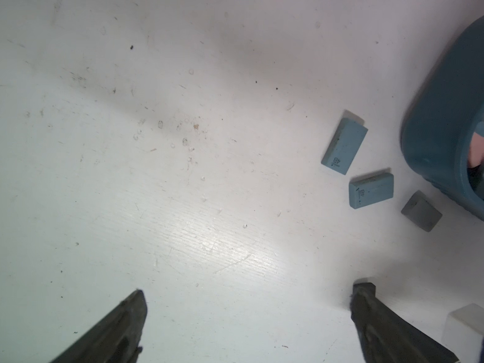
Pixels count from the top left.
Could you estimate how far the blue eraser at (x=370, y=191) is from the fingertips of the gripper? Approx. 172 mm
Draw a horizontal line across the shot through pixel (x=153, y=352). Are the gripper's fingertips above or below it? Above
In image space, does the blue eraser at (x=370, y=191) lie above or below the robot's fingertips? Above
